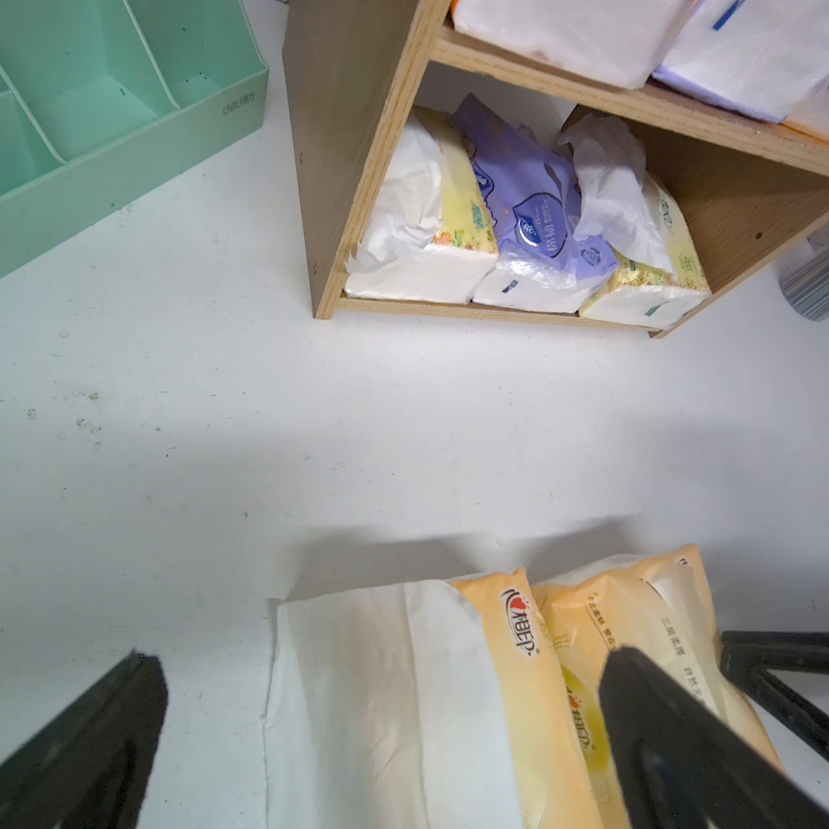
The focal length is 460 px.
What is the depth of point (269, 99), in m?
0.382
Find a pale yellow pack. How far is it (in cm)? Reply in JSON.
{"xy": [557, 801], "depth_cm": 16.7}
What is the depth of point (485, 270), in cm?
30.0
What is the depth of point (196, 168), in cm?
32.8
